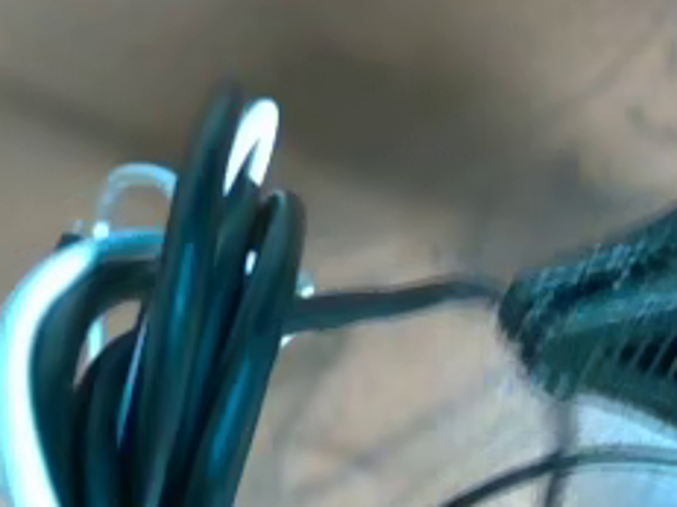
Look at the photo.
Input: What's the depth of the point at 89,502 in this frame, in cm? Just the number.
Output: 7.8
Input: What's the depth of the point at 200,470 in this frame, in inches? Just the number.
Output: 3.3
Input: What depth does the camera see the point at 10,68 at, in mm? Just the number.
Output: 346
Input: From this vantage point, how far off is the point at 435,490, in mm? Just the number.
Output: 419
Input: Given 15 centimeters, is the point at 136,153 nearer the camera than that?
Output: no
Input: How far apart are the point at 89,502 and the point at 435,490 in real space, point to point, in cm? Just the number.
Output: 35.4
